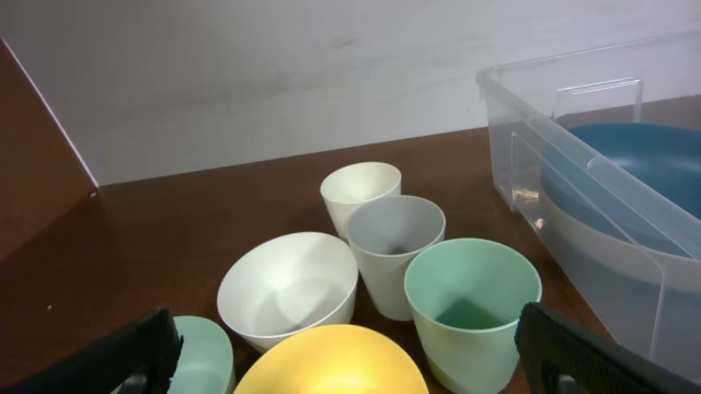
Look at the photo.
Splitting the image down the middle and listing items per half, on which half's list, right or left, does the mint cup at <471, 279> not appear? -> left
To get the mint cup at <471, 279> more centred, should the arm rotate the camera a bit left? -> no
